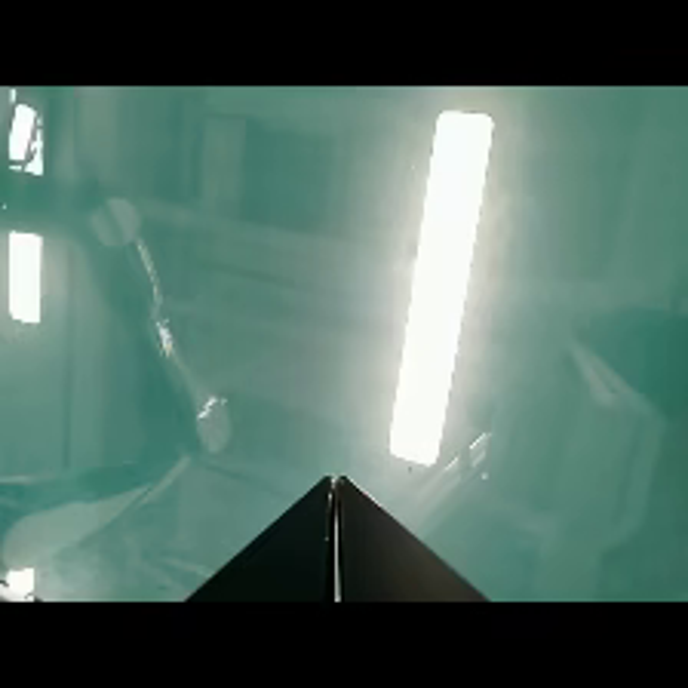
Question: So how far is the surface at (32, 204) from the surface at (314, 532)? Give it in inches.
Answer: The distance is about 12.0 in.

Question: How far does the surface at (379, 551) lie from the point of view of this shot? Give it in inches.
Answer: 4.9 in, roughly.

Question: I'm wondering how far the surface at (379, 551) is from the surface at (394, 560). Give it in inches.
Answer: About 0.2 in apart.

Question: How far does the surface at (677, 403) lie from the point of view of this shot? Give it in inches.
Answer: It's about 9.7 in away.

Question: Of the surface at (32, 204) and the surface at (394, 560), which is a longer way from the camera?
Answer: The surface at (32, 204) is deeper.

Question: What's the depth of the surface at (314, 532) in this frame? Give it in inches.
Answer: 5.2 in.

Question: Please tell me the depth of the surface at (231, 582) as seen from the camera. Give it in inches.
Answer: 4.5 in, roughly.

